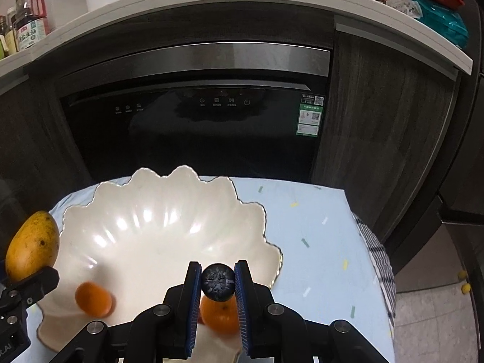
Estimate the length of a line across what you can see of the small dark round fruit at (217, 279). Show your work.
True size ≈ 2.0 cm
Edge pixels: (217, 263), (217, 301)
Apparent size = 301 - 263 = 38 px
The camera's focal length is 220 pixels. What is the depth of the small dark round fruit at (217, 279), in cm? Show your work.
Distance from the camera = focal length · true size / apparent size = 220 · 2.0 / 38 = 11.6 cm
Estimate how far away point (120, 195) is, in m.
0.29
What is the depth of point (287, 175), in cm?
47.2
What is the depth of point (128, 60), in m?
0.32
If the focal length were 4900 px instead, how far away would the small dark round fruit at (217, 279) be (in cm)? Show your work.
Distance from the camera = focal length · true size / apparent size = 4900 · 2.0 / 38 = 257.9 cm
